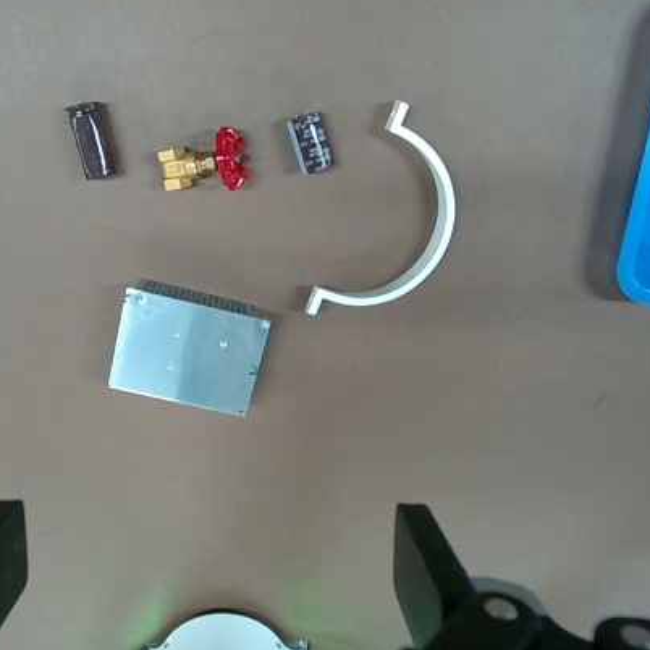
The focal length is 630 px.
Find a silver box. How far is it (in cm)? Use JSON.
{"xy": [188, 346], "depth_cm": 56.1}
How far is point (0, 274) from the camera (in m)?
0.580
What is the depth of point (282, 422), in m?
0.627
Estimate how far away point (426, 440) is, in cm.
63.4
